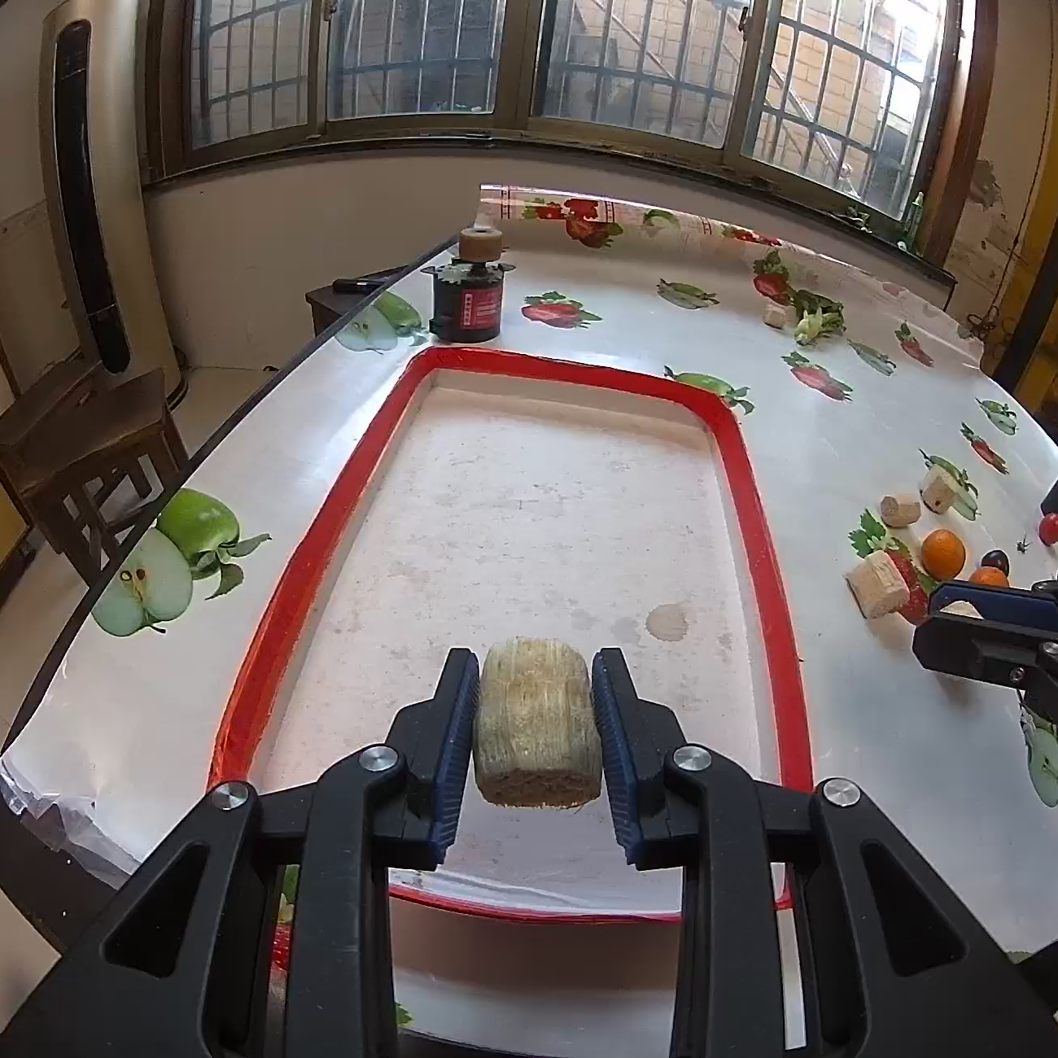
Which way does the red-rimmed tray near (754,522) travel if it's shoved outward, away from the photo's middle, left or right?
right
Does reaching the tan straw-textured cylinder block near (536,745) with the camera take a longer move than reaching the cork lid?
no
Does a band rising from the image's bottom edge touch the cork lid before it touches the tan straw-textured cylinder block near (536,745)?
no
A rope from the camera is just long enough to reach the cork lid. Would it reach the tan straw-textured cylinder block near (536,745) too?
yes
